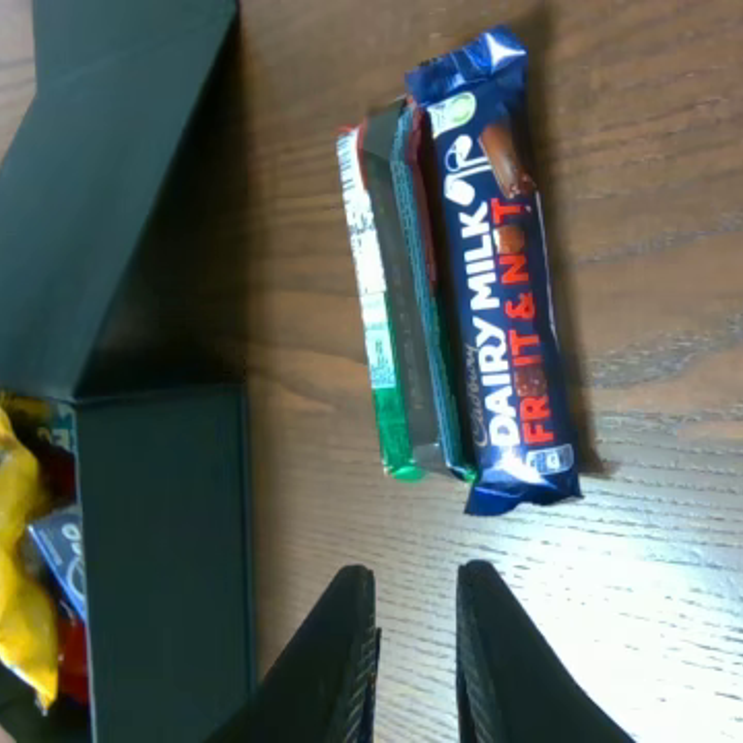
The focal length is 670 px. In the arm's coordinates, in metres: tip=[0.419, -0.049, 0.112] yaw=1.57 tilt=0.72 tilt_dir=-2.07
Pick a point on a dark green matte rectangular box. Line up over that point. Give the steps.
Dark green matte rectangular box: pixel (48, 320)
Spot straight below the gripper: (673, 454)
Error right in the image ≈ -0.237 m
Error up in the image ≈ 0.035 m
Image right, in the arm's axes = (cos(yaw), sin(yaw)) = (cos(1.57), sin(1.57)) = (0.001, 1.000)
Image up, in the arm's axes = (-sin(yaw), cos(yaw)) = (-1.000, 0.001)
Move = error right × image right + error up × image up = -0.237 × (0.001, 1.000) + 0.035 × (-1.000, 0.001) = (-0.035, -0.237) m
Goal = tip + move = (0.419, -0.049) + (-0.035, -0.237) = (0.384, -0.286) m
Distance to move = √((-0.035)² + (-0.237)²) = 0.240 m
Lined up before moving (within 0.02 m)? 0.240 ≥ 0.02, so no
